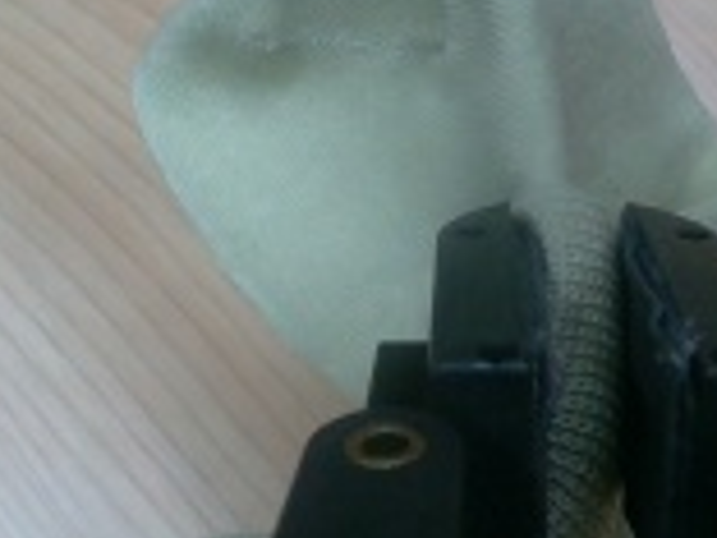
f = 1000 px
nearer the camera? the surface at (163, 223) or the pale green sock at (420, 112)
the pale green sock at (420, 112)
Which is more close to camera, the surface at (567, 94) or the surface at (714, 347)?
the surface at (714, 347)
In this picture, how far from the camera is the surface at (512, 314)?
7.9 cm
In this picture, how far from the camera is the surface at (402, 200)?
10.3 cm
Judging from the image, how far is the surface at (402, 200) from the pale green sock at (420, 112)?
0.9 cm
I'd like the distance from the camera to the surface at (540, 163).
9.8 cm
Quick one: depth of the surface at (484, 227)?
9.4 cm
